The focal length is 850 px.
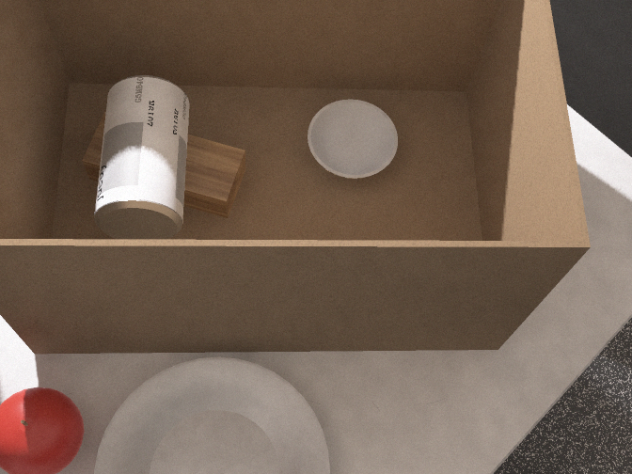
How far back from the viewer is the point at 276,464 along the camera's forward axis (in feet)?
2.156

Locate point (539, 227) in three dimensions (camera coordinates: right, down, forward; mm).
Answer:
(158, -7, 592)

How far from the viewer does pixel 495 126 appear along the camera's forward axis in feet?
2.318

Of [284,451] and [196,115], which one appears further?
[196,115]

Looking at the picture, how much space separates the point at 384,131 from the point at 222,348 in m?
0.247

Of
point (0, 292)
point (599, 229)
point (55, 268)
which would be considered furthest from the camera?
point (599, 229)

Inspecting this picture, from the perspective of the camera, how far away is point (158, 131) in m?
0.658

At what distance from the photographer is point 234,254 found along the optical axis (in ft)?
1.661

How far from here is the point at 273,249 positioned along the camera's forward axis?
0.501m

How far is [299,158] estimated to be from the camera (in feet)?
2.523

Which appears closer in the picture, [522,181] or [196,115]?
[522,181]

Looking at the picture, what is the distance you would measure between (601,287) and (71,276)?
45.4 cm

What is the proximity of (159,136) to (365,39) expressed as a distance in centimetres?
20.4

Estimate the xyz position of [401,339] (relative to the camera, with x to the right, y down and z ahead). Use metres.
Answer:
(0.068, 0.082, 0.673)

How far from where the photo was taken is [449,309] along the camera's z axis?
2.002 ft

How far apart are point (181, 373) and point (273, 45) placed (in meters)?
0.292

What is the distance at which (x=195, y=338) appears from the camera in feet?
2.157
